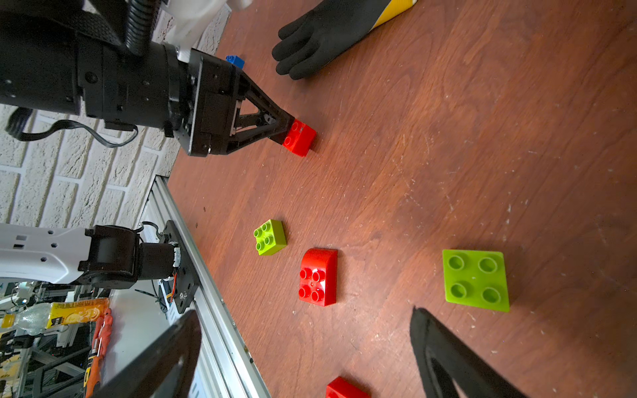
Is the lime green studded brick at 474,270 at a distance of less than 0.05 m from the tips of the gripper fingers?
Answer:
No.
